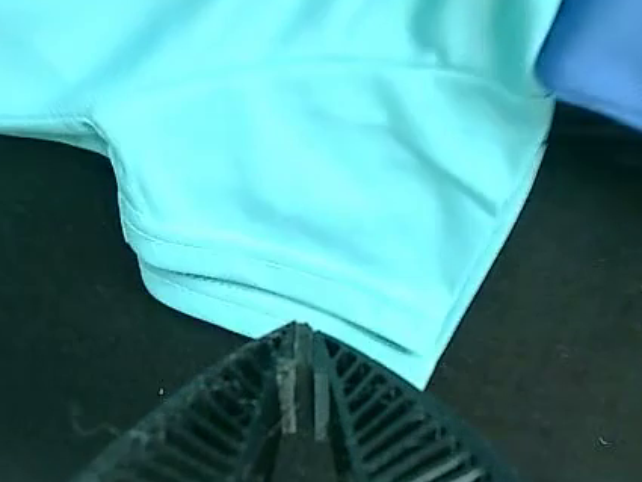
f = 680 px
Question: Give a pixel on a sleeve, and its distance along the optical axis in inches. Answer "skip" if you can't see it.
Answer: [322, 186], 9 in

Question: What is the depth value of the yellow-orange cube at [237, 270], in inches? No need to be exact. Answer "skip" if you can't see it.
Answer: skip

